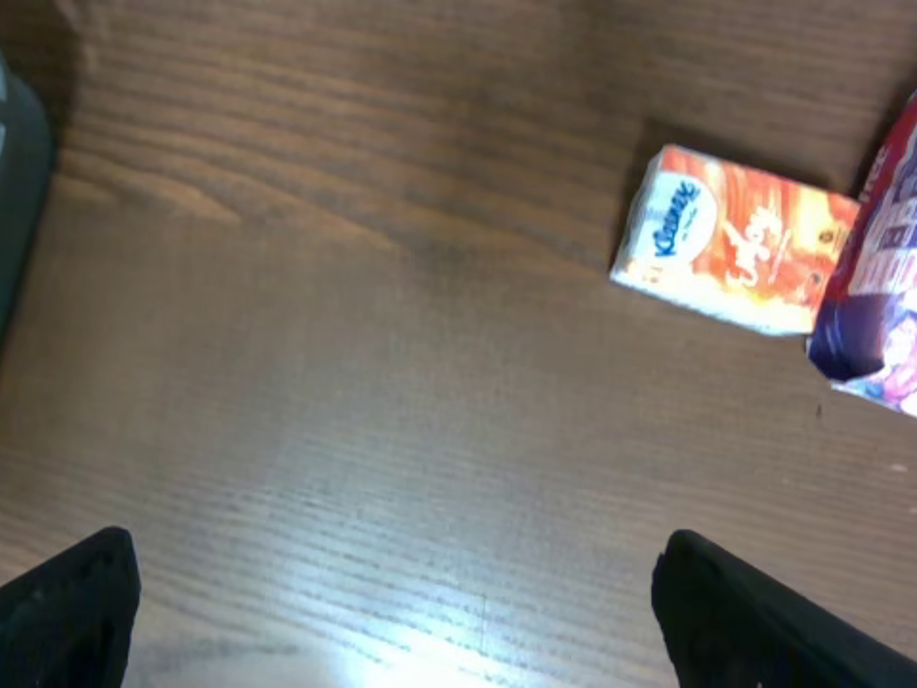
1. Give the depth of the orange packet relative to the camera.
A: 229 millimetres B: 958 millimetres C: 112 millimetres D: 469 millimetres
A
2. 200 millimetres wide hole, the orange packet pass or not
A: No B: Yes
B
